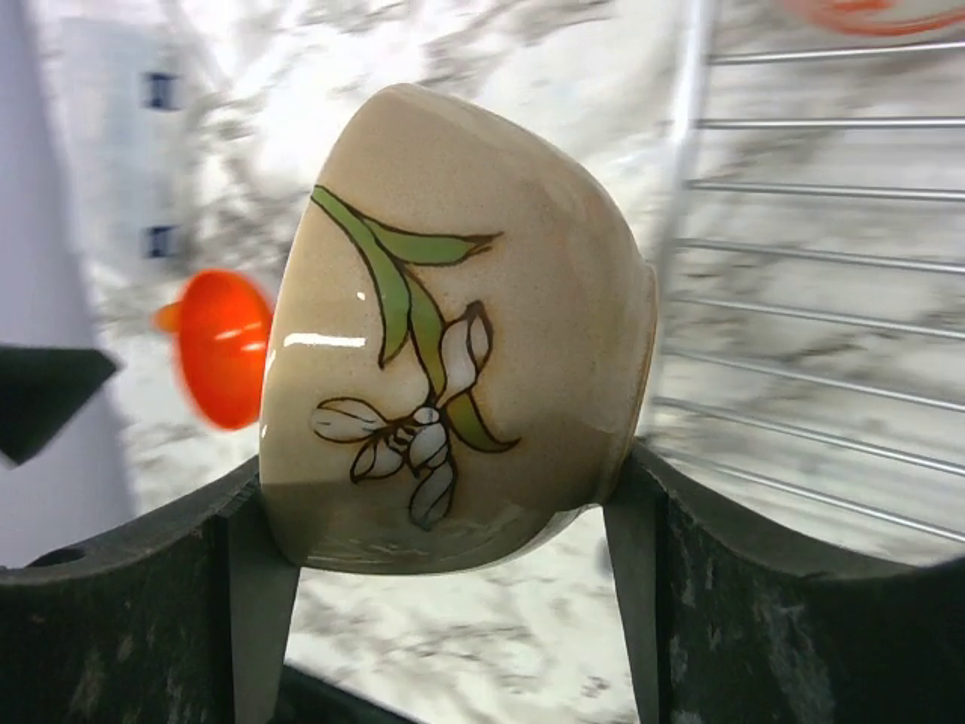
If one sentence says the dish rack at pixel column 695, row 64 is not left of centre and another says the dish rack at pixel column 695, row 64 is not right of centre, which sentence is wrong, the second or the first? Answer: The second.
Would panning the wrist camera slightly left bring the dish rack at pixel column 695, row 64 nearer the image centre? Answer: No.
